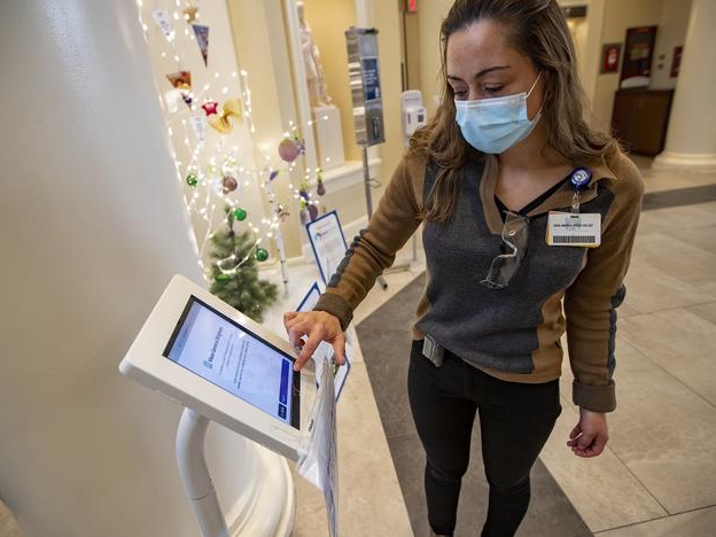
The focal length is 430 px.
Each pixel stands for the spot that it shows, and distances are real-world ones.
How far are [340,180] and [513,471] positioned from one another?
3357 mm

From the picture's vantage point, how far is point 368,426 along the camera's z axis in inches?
81.0

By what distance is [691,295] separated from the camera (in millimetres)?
2950

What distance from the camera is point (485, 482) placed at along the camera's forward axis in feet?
5.64

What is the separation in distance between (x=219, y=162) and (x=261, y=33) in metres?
0.97

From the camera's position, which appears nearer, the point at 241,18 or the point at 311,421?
the point at 311,421

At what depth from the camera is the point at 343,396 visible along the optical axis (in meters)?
2.28

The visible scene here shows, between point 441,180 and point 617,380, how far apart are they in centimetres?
187

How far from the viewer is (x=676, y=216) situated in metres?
4.41

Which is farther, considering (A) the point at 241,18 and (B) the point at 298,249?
(B) the point at 298,249

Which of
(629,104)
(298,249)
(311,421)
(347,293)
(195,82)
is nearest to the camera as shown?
(311,421)

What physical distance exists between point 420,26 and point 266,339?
5061 millimetres

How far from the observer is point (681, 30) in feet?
23.4

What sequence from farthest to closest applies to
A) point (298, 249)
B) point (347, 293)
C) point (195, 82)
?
point (298, 249)
point (195, 82)
point (347, 293)

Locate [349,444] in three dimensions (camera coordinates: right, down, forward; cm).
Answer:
(-4, 80, 196)

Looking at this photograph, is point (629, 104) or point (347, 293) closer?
point (347, 293)

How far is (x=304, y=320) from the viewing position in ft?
2.72

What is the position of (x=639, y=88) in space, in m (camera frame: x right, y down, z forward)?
(4.82, -3.08, 7.56)

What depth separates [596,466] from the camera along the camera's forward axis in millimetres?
1775

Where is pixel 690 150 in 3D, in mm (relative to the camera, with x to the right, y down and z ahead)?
(4589, -1628, 6120)

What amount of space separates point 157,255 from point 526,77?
866mm

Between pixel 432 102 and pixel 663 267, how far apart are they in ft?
10.0

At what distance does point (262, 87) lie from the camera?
3240 mm
